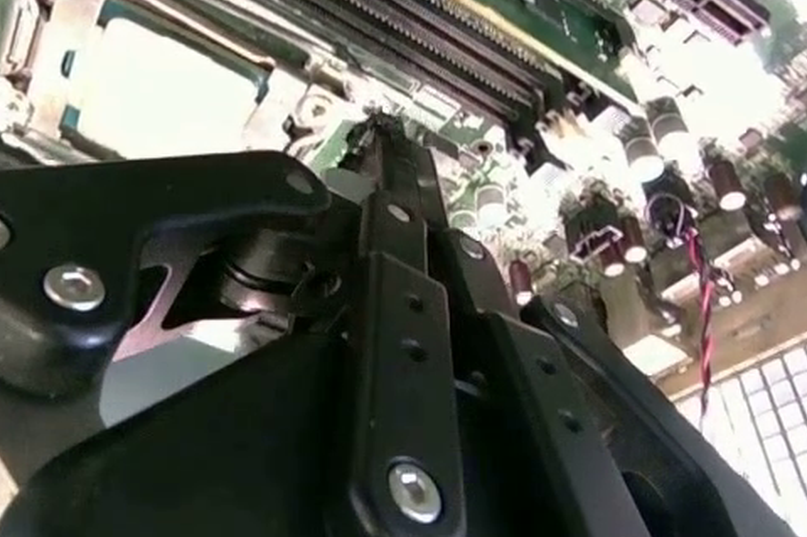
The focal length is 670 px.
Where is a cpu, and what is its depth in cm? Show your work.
Pixel: (149, 88)
Opposite edges: (91, 73), (241, 135)
Apparent size = √((241 − 91)² + (135 − 73)²) = 162 px
Physical size ≈ 4.0 cm
Depth = focal length × physical size / apparent size = 670 × 4.0 / 162 = 16.5 cm
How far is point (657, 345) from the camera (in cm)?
18.9
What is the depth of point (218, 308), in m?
0.112
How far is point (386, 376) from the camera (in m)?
0.078
